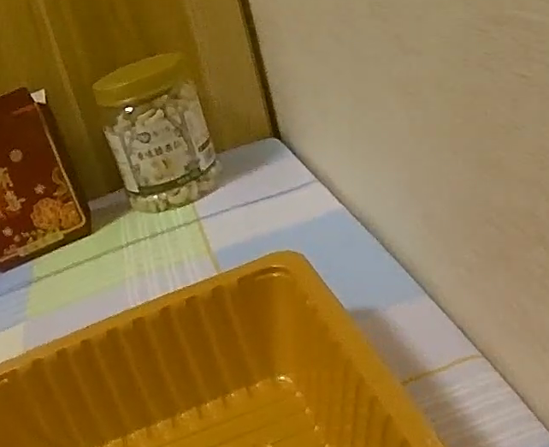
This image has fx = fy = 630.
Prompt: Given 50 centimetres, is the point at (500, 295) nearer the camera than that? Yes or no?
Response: yes

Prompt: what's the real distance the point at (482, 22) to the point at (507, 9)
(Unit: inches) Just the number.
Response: 0.9

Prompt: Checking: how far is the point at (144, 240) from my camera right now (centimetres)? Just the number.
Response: 59.1

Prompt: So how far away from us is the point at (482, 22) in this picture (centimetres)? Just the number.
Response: 25.2

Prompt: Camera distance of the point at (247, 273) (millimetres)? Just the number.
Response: 363

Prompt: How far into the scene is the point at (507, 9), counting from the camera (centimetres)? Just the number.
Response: 23.1

